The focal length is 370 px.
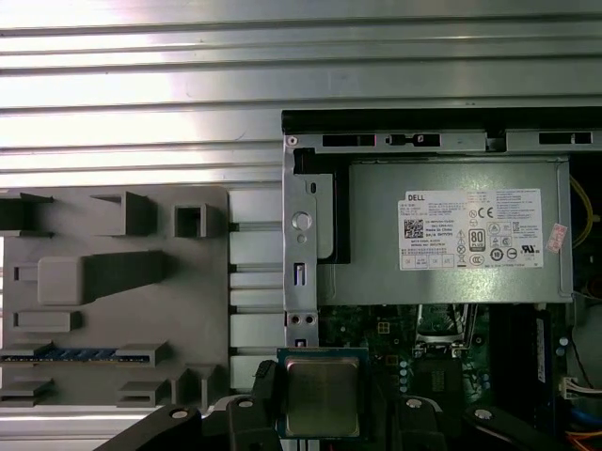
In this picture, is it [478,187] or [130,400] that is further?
[130,400]

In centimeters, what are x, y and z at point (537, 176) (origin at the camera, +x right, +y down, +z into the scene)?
(12.7, -2.9, 19.9)

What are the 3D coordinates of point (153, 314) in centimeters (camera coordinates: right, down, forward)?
(-14.1, 8.0, 35.3)

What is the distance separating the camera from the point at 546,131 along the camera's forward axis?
0.19m

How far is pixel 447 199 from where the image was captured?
0.20 metres

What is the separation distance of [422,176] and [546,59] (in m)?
0.27

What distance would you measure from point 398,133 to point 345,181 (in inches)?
1.45

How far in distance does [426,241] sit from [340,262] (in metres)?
0.05

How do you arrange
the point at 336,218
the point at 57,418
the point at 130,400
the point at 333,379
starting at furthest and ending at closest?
the point at 57,418 > the point at 130,400 > the point at 336,218 > the point at 333,379

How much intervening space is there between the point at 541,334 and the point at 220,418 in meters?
0.31

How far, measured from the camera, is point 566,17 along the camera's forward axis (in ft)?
1.19

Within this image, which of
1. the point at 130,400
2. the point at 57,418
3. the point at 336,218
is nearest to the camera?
the point at 336,218

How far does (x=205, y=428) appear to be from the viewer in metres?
0.10

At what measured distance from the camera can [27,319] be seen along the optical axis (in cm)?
34.5

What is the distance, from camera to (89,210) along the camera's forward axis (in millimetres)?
357

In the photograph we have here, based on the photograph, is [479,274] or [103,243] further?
[103,243]

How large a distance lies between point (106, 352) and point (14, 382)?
3.93 inches

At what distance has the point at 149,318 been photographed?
353 mm

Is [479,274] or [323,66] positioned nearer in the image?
[479,274]

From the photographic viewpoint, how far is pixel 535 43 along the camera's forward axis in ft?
1.18

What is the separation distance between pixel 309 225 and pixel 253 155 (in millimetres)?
194

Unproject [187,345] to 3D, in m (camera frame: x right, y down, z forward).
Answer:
(-0.108, 0.110, 0.352)

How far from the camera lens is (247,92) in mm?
364
